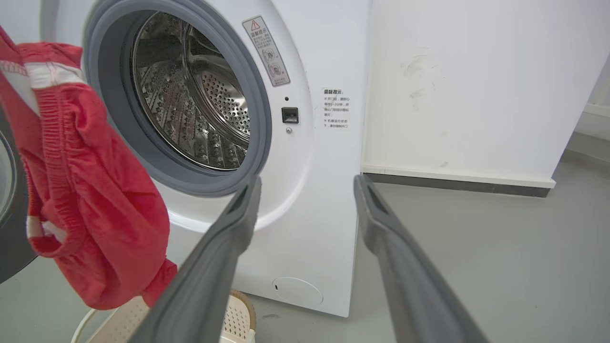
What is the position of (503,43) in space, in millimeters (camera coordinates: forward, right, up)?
(644, 572, 357)

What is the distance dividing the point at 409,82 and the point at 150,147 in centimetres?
76.4

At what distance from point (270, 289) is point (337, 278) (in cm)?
17.9

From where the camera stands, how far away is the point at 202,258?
69 millimetres

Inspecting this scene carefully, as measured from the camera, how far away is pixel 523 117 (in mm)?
720

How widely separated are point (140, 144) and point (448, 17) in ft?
2.798

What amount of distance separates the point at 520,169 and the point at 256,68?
97.3 cm

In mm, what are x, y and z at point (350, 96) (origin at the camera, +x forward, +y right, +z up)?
(267, 54, 82)

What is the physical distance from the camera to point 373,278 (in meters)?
0.621

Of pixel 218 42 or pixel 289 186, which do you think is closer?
pixel 218 42

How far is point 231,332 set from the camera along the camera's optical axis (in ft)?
1.635

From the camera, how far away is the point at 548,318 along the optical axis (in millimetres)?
491

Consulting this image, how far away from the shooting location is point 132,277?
0.731 ft

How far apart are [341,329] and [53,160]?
575mm

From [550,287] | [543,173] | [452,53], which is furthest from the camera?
[543,173]

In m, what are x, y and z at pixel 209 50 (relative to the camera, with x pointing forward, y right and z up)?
(0.637, -0.255, 0.323)

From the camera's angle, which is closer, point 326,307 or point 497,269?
point 326,307

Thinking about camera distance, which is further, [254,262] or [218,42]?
[254,262]

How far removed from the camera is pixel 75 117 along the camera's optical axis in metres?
0.165

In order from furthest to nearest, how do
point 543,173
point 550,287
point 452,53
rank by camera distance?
point 543,173 > point 452,53 > point 550,287

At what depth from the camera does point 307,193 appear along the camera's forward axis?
0.354 m

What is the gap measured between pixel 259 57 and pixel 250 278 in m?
0.459

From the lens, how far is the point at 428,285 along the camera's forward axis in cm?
6.2
